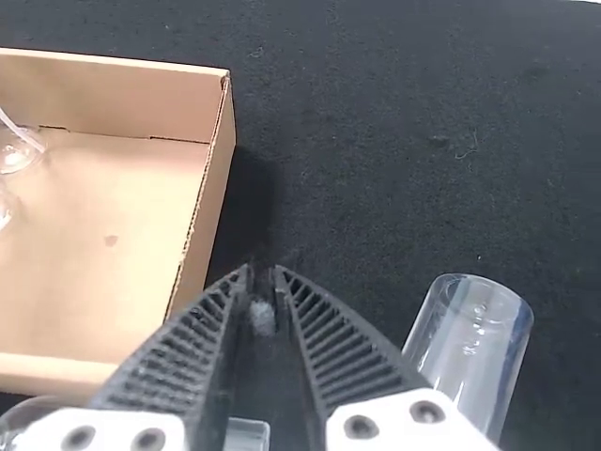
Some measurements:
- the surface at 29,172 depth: 9.5 in
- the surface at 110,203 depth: 9.1 in
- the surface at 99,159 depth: 9.7 in
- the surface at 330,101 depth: 11.0 in
